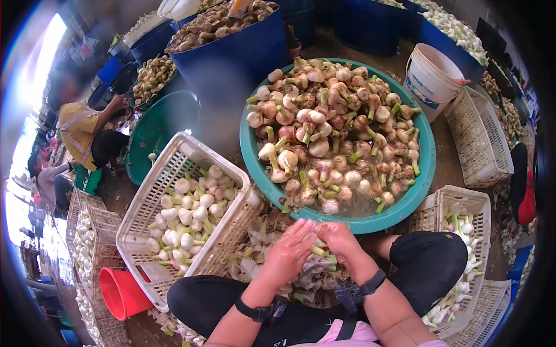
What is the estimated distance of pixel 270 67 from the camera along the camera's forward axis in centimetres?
62.7

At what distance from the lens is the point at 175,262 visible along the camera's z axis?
59.4cm

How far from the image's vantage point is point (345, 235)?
0.320 meters

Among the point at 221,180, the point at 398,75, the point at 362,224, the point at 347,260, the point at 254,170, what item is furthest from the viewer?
the point at 398,75

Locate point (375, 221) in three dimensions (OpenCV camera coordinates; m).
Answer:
(0.282, 0.130, 0.434)

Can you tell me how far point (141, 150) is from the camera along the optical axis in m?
0.839

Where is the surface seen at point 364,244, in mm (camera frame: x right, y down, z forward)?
(319, 244, 541)

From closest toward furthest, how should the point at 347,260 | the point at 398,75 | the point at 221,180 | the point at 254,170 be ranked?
the point at 347,260 < the point at 254,170 < the point at 221,180 < the point at 398,75

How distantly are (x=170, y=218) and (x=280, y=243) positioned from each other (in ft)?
1.557

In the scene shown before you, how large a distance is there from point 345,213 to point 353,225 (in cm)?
6.8

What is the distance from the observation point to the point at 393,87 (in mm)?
590

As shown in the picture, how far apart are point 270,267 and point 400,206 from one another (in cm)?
42.8

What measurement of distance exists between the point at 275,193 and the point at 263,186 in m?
0.044

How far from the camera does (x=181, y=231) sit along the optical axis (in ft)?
1.904

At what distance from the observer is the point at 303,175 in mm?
549

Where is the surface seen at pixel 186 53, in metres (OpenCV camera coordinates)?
(-0.332, -0.461, 0.488)

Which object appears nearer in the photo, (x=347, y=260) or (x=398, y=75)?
(x=347, y=260)

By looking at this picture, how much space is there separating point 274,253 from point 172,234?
1.439ft

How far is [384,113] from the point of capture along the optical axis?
0.516 meters

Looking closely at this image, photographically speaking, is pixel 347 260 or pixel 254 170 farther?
pixel 254 170

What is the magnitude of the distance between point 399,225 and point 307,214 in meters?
0.452

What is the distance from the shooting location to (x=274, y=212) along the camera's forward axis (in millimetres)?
664

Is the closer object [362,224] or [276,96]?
[362,224]
